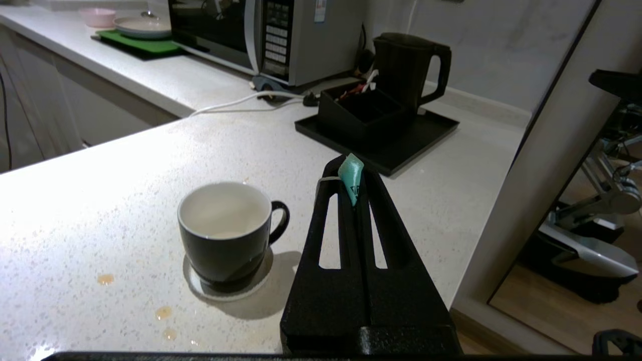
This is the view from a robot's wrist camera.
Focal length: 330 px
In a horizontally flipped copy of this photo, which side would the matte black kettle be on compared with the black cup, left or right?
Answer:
left
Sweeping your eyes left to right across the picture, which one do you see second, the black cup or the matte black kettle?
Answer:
the matte black kettle
